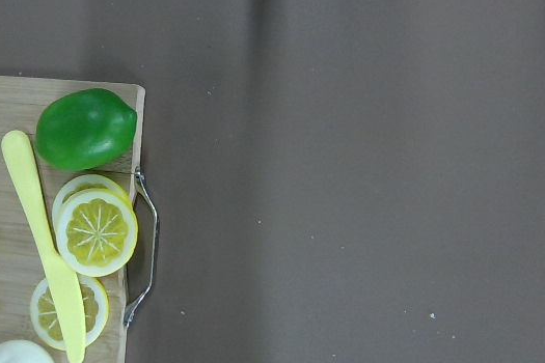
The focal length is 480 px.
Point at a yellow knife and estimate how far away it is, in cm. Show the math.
Pixel: (17, 147)
Edges: (13, 130), (84, 353)
Apparent size = sqrt((84 - 13)**2 + (353 - 130)**2) = 234 px
True size ~ 16.8 cm
Distance from the camera = focal length * true size / apparent size = 480 * 16.8 / 234 = 34.5 cm
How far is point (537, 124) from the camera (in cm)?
32.9
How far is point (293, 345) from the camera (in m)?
0.346
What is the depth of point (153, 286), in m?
0.359
